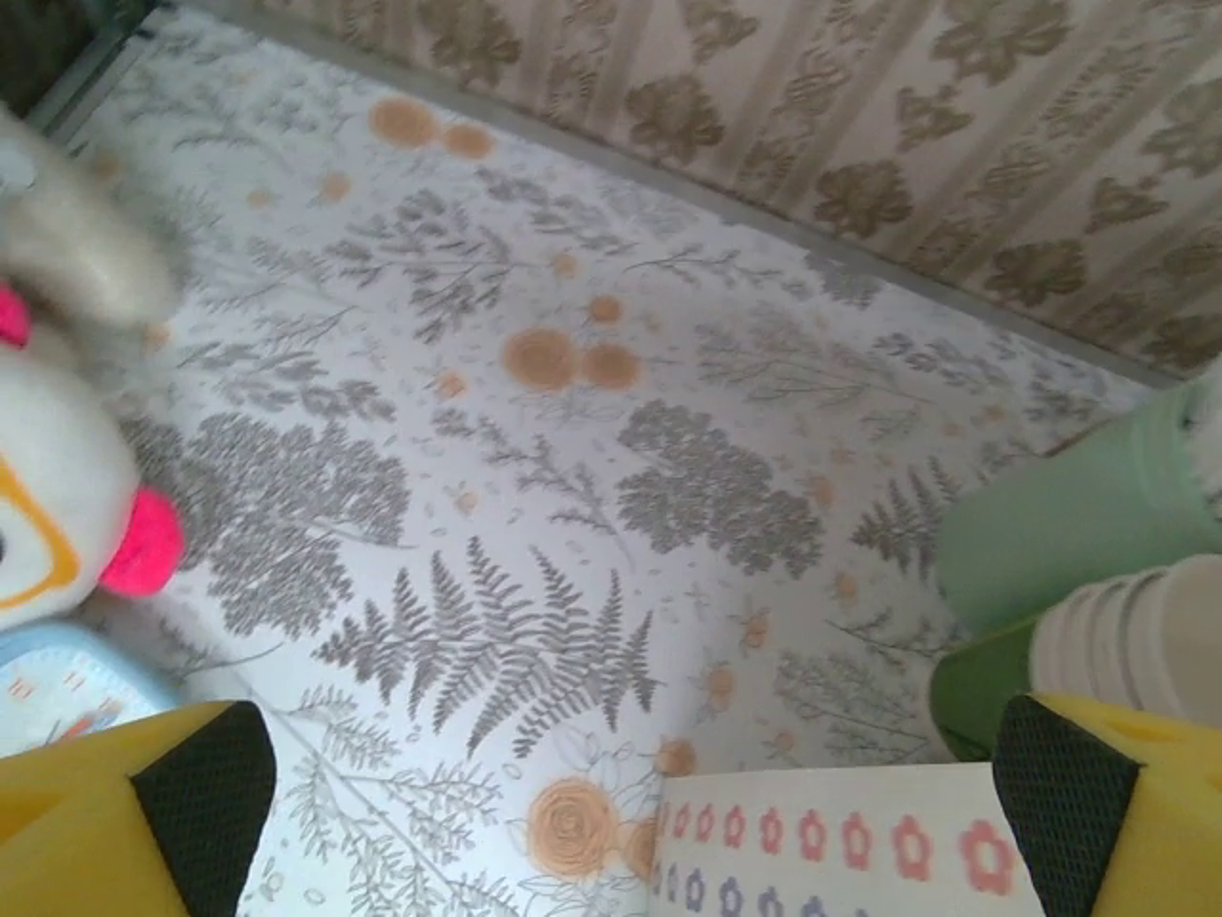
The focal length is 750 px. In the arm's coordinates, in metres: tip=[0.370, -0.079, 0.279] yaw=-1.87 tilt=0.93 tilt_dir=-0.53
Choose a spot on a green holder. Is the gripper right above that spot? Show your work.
Green holder: pixel (1070, 518)
Spot straight below the gripper: (452, 788)
Gap right in the picture: about 0.270 m
Gap up in the picture: about 0.114 m
Picture right, in the arm's axes = (cos(yaw), sin(yaw)) = (cos(-1.87), sin(-1.87)) = (-0.295, -0.956)
Picture up, in the arm's axes = (-sin(yaw), cos(yaw)) = (0.956, -0.295)
Move = gap right * picture right + gap up * picture up = 0.270 * (-0.295, -0.956) + 0.114 * (0.956, -0.295) = (0.029, -0.292) m
Goal = tip + move = (0.370, -0.079) + (0.029, -0.292) = (0.399, -0.371) m
Distance to move = sqrt(0.029^2 + (-0.292)^2) = 0.293 m
Lined up (within 0.02 m)? 0.293 >= 0.02, so no
